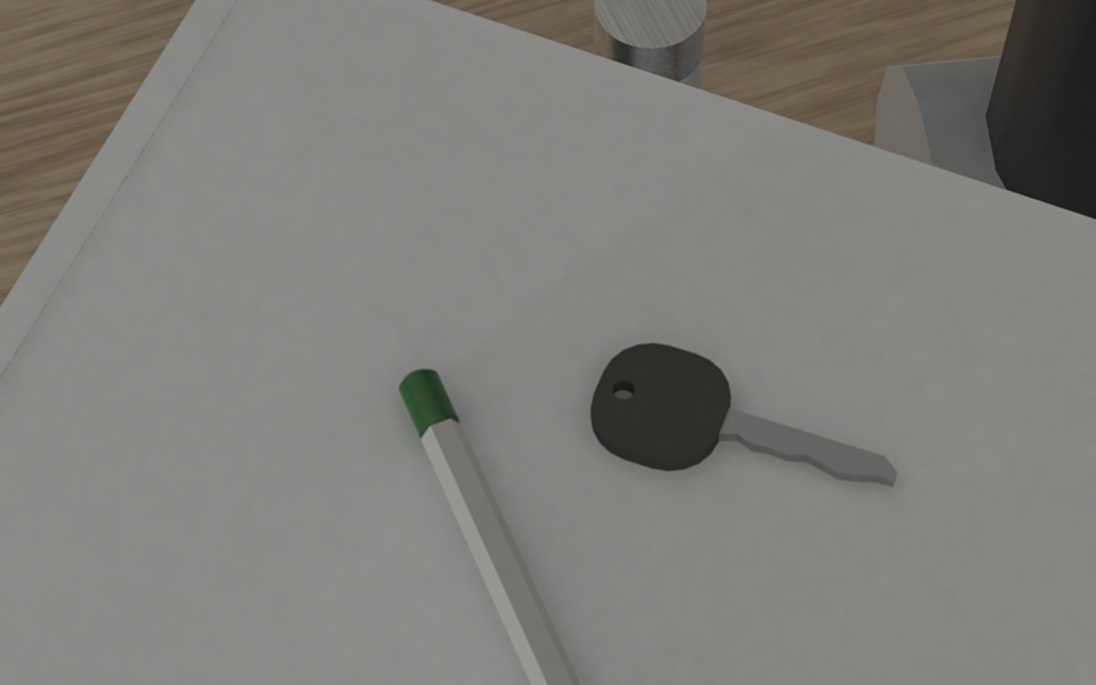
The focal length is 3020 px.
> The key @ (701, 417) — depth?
0.537 metres
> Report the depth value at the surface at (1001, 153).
0.843 metres
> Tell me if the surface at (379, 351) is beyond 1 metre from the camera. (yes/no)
no
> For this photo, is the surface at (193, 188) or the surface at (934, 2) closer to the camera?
the surface at (193, 188)
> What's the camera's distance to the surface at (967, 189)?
0.569 metres
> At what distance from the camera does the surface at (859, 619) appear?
0.519 metres
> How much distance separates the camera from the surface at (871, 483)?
0.534 metres
